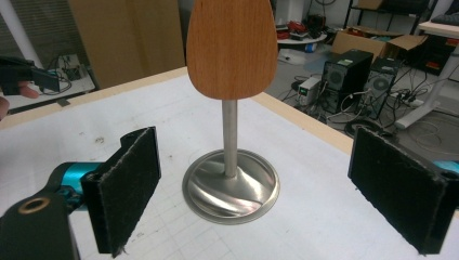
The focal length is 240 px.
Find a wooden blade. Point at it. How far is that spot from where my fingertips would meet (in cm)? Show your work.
Where the fingertips would meet: pixel (247, 143), depth ≈ 11.2 cm
Wooden blade: pixel (232, 44), depth ≈ 18.7 cm
Ahead = object depth - fingertip depth = 18.7 - 11.2 = 7.5 cm
Right of the fingertips ≈ -0.7 cm
Down from the fingertips ≈ -7.4 cm
Straight-line distance = √(ahead² + right² + down²) = √(7.5² + (-0.7)² + (-7.4)²) = 10.6 cm
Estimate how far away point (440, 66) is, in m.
2.117
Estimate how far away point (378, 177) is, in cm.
7.6
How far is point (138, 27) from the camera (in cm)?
182.6
